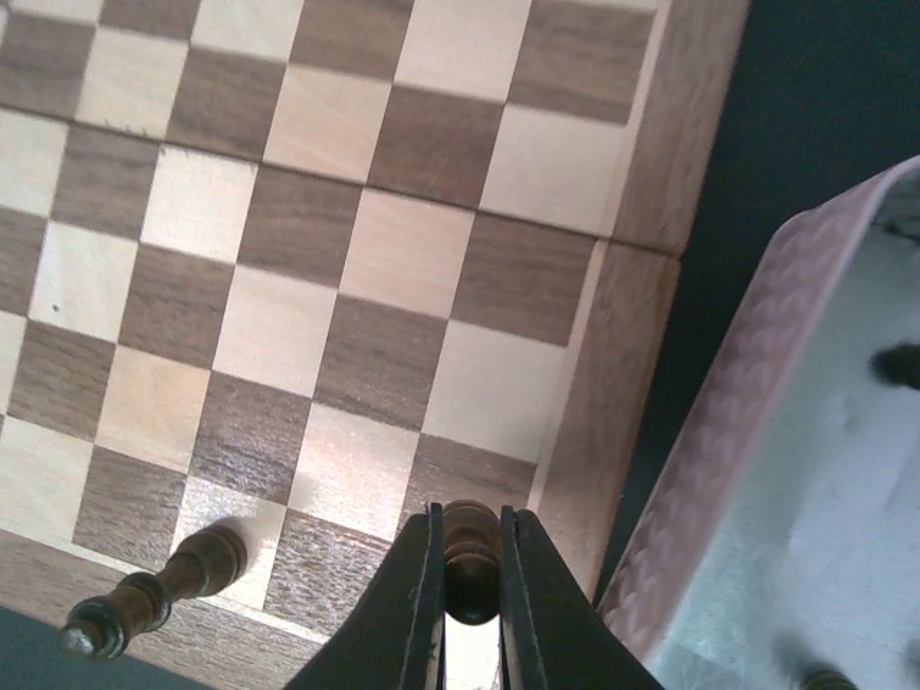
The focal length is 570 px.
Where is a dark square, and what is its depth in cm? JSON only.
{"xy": [436, 143], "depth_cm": 14.5}
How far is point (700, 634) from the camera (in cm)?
15.5
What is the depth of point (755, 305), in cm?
14.3
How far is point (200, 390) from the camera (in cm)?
15.5
